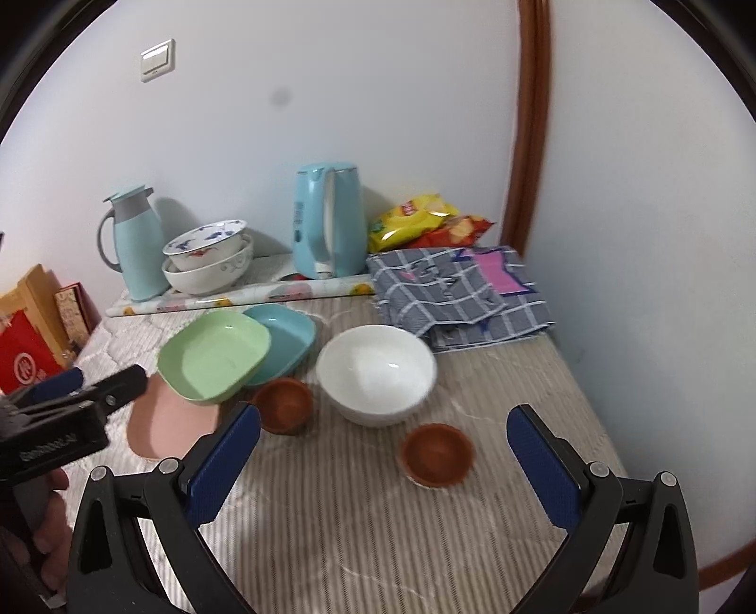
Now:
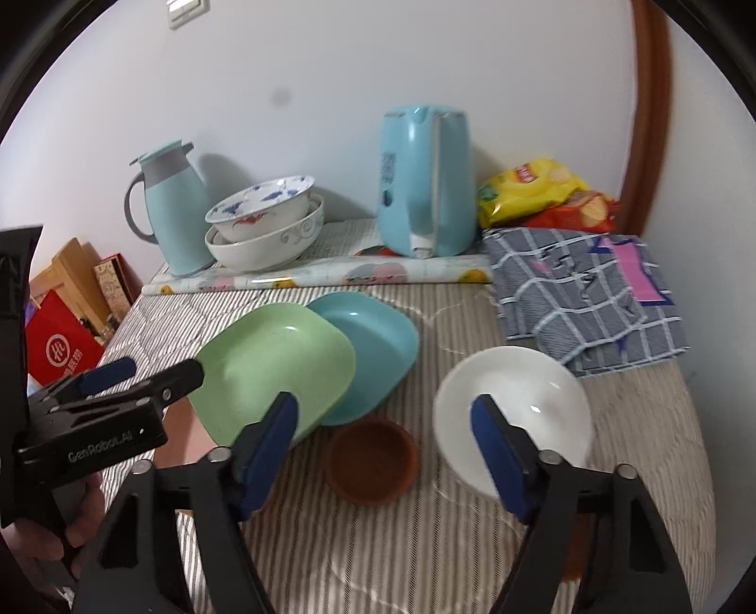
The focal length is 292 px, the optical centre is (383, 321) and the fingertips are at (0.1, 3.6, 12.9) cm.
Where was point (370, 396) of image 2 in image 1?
[280, 367]
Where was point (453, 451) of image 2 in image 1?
[336, 396]
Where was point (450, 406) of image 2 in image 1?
[329, 363]
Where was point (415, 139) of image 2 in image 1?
[313, 192]
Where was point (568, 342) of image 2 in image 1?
[421, 321]
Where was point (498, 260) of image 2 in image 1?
[375, 274]
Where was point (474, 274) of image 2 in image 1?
[362, 287]
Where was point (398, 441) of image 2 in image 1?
[301, 393]
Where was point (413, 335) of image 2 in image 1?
[312, 329]
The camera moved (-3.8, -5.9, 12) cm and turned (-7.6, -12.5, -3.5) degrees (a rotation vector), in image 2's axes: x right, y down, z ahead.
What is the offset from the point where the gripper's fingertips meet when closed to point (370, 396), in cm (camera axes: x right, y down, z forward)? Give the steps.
Same point in image 1: (280, 367)
Lens distortion: small
Corrected for the turn = (280, 367) rotated by (7.6, 12.5, 3.5) degrees = (347, 322)
Shift in y = 322 − 396 = -74 px
Pixels from centre = 322 − 321 = 1 px
Depth = (focal length × move down − pixels from centre × move ahead) ÷ shift = (292 × (-5.9) − 1 × 12) ÷ (-74) = (-1722.8 − 12) ÷ (-74) = -1734.8 ÷ (-74) = 23.4 cm
Right of the camera ≈ -1.1 cm
Down from the camera ≈ 6.2 cm
From the fingertips = (right, down, depth) − fingertips = (-1.1, 6.2, 23.4) − (0.1, 3.6, 12.9) = (-1.2, 2.6, 10.5) cm
Would the fingertips close on that exact spot? no
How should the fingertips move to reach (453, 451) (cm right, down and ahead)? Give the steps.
Same point in image 1: (336, 396)
Lens distortion: too large to triangulate
Depth by eye ≈ 17.4 cm
Right of the camera ≈ 4.6 cm
Down from the camera ≈ 8.5 cm
From the fingertips = (right, down, depth) − fingertips = (4.6, 8.5, 17.4) − (0.1, 3.6, 12.9) = (4.5, 4.9, 4.5) cm
Would the fingertips close on that exact spot? no
